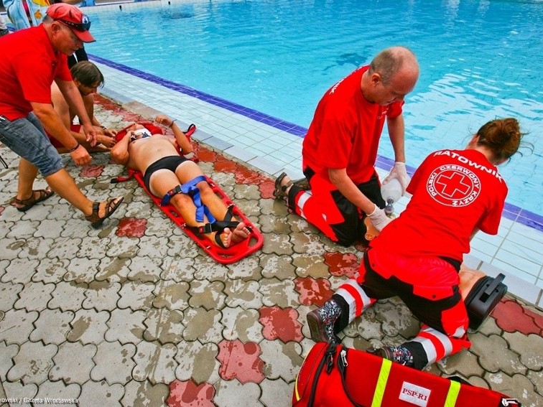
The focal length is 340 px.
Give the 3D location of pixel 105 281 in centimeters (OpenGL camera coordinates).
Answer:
(-133, -63, -267)

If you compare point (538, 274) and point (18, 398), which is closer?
point (18, 398)

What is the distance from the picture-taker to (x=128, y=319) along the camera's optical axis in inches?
94.2

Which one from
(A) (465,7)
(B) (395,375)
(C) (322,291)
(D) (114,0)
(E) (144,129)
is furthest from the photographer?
(D) (114,0)

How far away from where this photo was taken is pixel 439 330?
2085 mm

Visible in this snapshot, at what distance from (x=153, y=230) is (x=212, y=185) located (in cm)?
76

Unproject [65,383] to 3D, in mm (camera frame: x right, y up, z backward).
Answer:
(-1251, -1093, -2018)

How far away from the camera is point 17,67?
8.35ft

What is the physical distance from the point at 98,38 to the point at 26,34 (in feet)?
37.6

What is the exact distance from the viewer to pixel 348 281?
8.26 feet

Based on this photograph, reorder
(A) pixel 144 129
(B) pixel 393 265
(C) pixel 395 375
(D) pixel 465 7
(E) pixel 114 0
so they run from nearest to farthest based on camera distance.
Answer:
(C) pixel 395 375 → (B) pixel 393 265 → (A) pixel 144 129 → (D) pixel 465 7 → (E) pixel 114 0

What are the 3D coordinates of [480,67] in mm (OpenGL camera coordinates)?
(5186, 3367, -8640)

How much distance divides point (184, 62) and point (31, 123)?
24.7 feet

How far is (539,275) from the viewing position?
279 cm

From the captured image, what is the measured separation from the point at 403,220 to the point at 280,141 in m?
2.88

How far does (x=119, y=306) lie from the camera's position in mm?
2480

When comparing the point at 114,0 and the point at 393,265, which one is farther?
the point at 114,0

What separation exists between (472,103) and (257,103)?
173 inches

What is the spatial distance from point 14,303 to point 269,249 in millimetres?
2006

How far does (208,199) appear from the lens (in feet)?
10.5

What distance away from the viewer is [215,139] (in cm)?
472

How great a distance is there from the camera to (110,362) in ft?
7.00

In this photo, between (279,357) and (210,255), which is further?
(210,255)
